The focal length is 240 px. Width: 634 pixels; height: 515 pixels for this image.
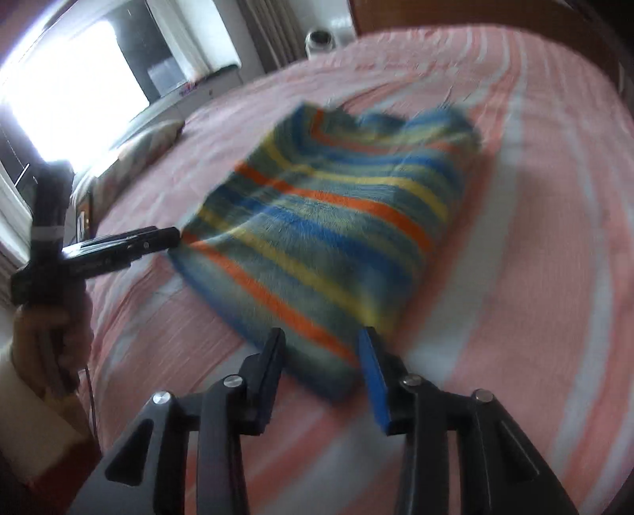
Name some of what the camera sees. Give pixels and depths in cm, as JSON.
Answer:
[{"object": "striped garment", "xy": [337, 238], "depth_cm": 12.8}]

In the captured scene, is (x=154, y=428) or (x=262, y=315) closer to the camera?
(x=154, y=428)

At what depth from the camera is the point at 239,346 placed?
0.138m

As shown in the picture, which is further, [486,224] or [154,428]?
[486,224]

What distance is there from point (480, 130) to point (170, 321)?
38.3 cm

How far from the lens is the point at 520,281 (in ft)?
0.383

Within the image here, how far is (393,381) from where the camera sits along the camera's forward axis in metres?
0.075

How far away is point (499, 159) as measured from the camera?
18.0 centimetres

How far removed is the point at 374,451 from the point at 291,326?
75mm

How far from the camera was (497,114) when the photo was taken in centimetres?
23.8

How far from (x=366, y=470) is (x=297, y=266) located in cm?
11.2

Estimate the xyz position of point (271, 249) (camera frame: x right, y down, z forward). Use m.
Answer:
(-0.030, -0.013, 0.143)

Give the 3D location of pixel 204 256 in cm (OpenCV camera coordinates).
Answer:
(-8.7, -1.1, 16.8)

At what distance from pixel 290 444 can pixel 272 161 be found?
21.8cm

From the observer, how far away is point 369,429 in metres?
0.097

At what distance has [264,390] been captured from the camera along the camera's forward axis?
0.075 metres

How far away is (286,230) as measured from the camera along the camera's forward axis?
0.145m
